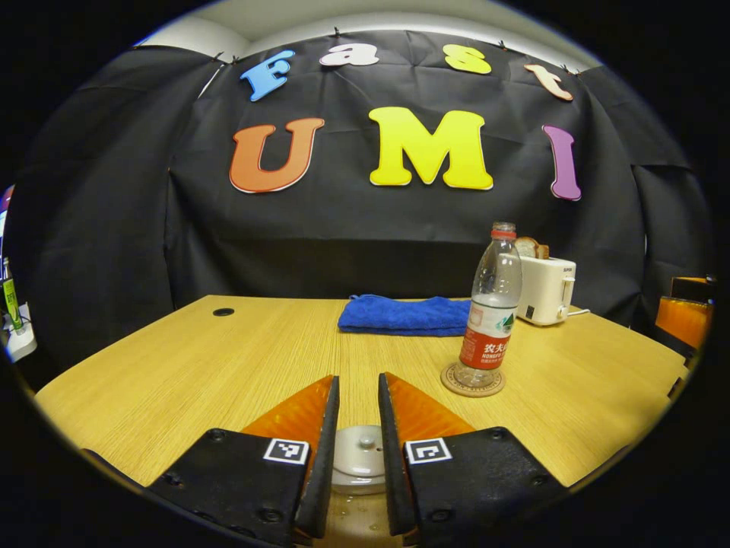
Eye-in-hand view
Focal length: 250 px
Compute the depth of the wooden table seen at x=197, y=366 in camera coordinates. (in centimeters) 26.3 centimeters
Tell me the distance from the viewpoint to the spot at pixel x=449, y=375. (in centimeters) 28.4 centimeters
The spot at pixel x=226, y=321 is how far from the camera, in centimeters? 45.0 centimeters
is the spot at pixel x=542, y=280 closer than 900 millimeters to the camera Yes
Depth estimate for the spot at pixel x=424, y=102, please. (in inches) 21.5 inches
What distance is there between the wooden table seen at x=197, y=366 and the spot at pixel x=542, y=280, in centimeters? 63.1 centimeters
